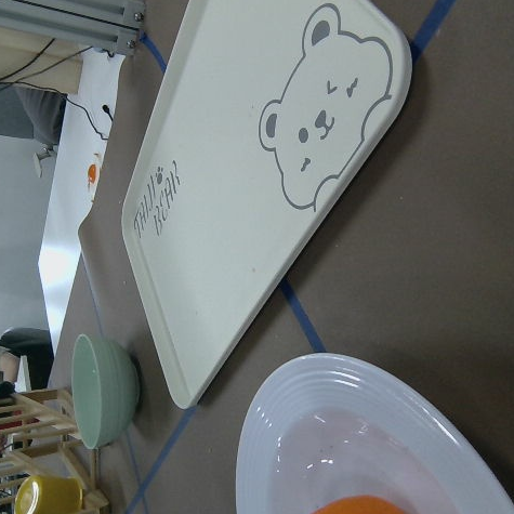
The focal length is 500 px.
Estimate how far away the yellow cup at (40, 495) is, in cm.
68.5
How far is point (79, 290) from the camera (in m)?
0.841
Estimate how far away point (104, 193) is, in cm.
70.5
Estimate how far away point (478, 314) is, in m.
0.225
